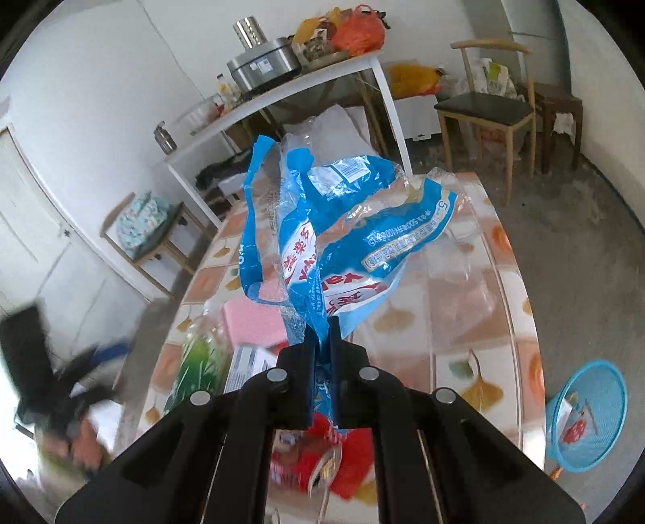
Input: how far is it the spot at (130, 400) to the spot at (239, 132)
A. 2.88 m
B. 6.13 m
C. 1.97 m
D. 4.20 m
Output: C
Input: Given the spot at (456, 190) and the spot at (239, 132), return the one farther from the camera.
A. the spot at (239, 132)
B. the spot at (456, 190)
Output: A
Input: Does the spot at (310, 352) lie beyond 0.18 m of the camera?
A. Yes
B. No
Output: B
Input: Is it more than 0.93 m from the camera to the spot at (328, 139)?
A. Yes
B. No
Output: A
